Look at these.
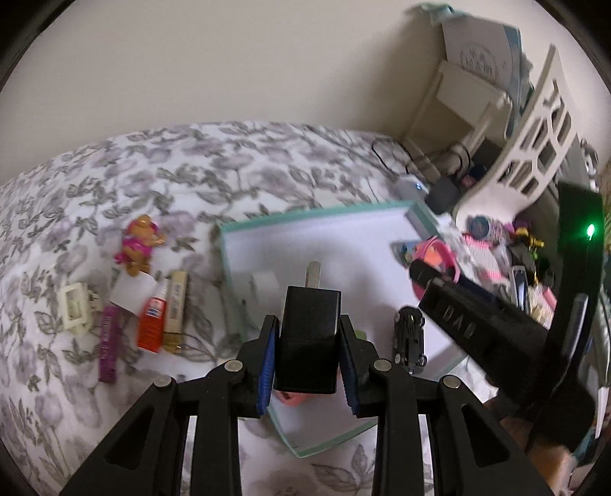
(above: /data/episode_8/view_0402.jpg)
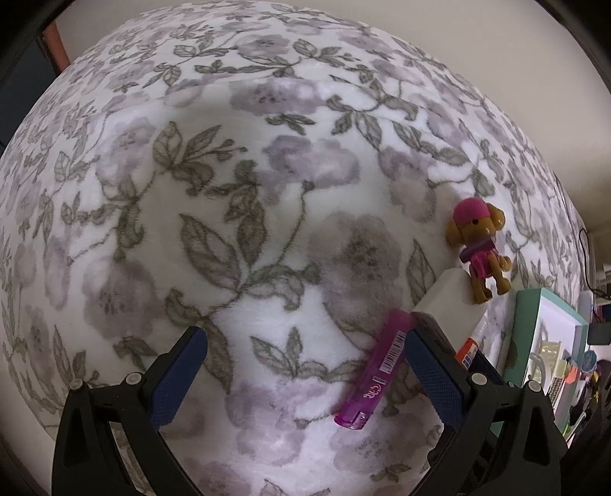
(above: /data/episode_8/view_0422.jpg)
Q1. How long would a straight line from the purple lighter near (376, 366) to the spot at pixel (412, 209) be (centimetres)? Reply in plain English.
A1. Best guess: 11.2 centimeters.

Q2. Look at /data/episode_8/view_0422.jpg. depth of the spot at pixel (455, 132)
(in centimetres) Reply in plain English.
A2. I'd say 17.3 centimeters.

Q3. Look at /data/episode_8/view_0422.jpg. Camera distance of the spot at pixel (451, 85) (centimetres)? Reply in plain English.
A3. I'd estimate 20.7 centimeters.

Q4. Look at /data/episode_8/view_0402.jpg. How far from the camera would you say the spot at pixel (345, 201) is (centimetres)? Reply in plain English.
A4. Its depth is about 34.3 centimeters.

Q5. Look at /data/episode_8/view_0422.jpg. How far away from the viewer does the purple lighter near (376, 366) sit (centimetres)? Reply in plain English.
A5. 12.3 centimeters.

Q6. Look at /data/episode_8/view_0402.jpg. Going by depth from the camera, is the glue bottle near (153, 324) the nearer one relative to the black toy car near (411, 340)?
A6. yep

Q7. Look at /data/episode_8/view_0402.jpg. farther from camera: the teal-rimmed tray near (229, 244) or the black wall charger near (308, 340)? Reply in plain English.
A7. That would be the teal-rimmed tray.

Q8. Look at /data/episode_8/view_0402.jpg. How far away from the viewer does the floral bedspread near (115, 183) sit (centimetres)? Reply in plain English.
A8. About 27.1 centimeters.

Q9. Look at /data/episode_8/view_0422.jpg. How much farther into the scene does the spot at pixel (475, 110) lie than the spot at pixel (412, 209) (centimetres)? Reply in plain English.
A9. The gap is 4.8 centimeters.

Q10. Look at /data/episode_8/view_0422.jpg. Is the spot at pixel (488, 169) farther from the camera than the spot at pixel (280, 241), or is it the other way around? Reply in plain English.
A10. That's the spot at pixel (488, 169).

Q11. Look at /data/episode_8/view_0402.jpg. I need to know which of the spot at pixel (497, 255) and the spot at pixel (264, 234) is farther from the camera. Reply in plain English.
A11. The spot at pixel (497, 255) is more distant.

